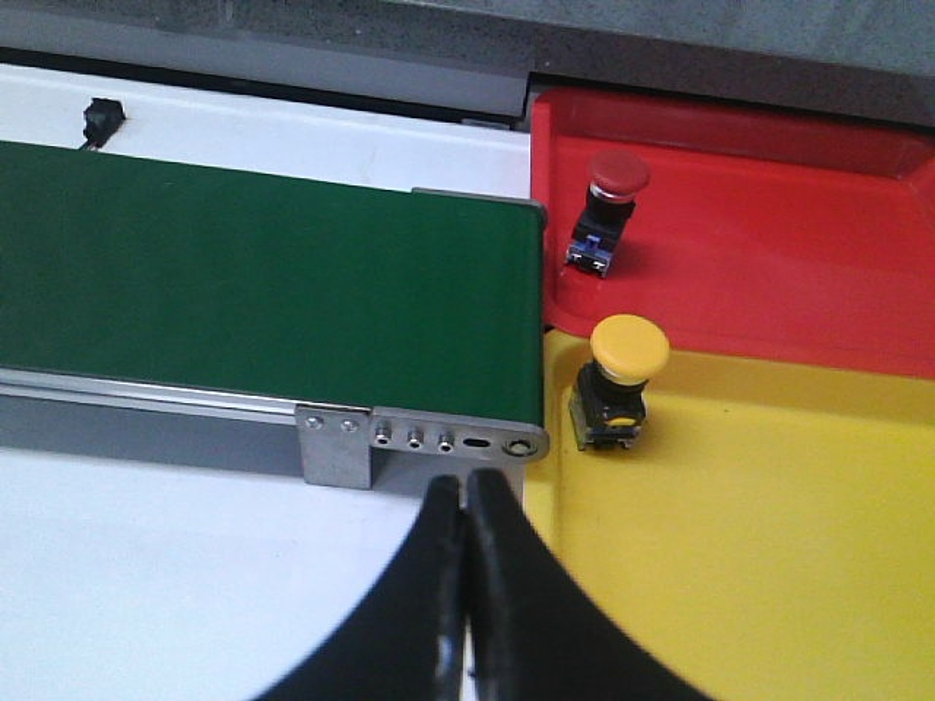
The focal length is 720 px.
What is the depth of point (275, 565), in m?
0.34
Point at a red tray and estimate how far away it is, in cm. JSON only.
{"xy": [777, 241], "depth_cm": 51.9}
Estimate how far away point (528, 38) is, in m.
0.51
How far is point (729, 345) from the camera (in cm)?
41.0
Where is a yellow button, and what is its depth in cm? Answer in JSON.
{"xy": [628, 343], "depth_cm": 34.5}
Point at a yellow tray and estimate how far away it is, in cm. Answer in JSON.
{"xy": [757, 541], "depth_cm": 36.7}
